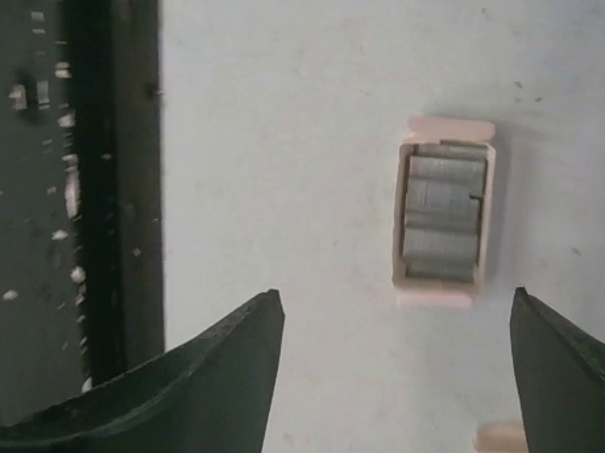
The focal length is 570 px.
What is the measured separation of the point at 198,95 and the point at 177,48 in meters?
0.017

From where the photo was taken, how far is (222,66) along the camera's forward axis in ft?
0.692

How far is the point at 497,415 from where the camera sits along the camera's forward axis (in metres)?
0.226

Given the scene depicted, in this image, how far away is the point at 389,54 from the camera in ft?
0.638

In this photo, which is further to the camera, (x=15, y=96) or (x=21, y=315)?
(x=21, y=315)

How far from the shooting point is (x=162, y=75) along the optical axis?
21.7cm

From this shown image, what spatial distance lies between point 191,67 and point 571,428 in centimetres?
17.5

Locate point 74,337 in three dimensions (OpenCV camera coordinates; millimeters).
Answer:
(-95, 48, 260)

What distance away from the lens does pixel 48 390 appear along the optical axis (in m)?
0.272

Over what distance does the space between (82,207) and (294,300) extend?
0.092 metres

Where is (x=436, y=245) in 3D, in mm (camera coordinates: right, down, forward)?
(50, 7, 206)

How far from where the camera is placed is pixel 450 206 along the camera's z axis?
0.202 m

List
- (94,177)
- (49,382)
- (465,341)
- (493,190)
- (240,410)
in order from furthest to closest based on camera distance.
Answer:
(49,382), (94,177), (465,341), (493,190), (240,410)

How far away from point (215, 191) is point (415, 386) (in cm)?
11.3

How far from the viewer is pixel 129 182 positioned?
245 millimetres

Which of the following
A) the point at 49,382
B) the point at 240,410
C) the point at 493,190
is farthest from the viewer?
the point at 49,382

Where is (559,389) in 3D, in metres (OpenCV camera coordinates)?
(0.047, 0.030, 0.097)

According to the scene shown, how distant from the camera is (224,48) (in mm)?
209

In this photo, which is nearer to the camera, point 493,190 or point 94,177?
point 493,190

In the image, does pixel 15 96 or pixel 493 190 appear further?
pixel 15 96

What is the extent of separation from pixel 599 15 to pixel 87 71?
0.183 meters

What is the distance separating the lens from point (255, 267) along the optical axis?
0.232 metres

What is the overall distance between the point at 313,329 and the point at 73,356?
10.7 centimetres
